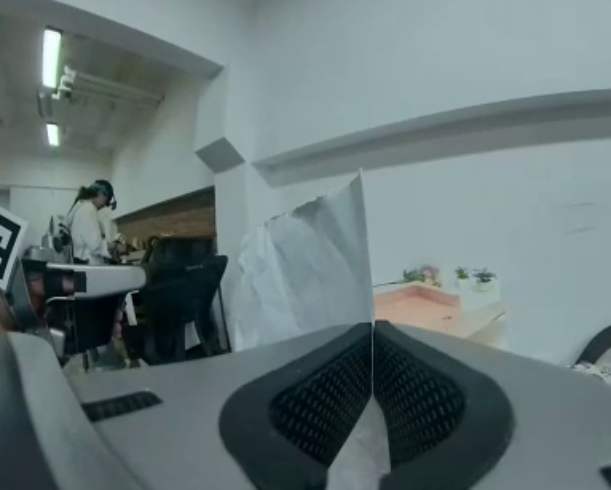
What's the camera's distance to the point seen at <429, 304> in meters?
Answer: 0.78 metres
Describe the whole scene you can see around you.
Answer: A grey gripper with black textured pads fills the foreground, holding a crumpled, whitish sheet upright between its jaws. Behind it is a white-walled room with a pinkish surface and small plants to the right. On the left, a person in a white top wearing a headset stands near a black chair under ceiling lights.
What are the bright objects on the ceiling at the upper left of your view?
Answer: Tube-shaped ceiling lights
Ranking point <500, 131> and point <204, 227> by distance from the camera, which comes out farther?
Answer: point <204, 227>
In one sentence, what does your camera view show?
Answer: A gripper pinches a thin, wrinkled whitish sheet in a white room, with a person wearing a headset in the left background.
